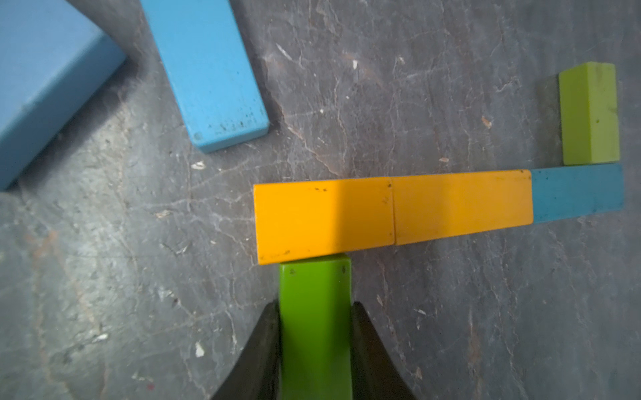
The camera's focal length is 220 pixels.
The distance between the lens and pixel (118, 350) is 8.5 cm.
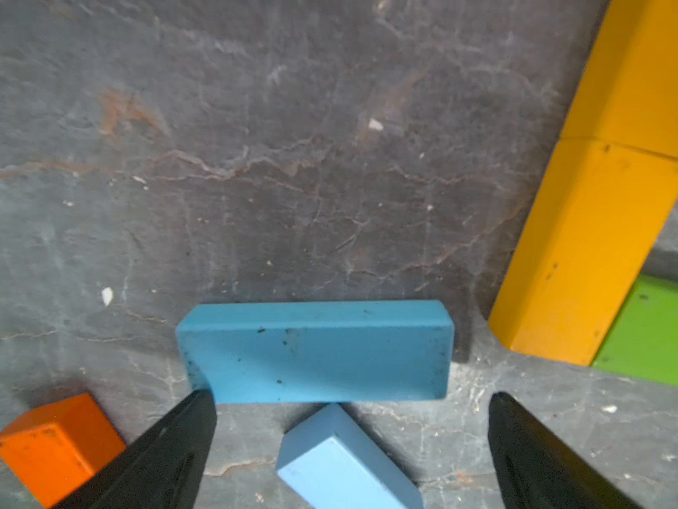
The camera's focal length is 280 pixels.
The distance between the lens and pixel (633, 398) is 11.0 cm.
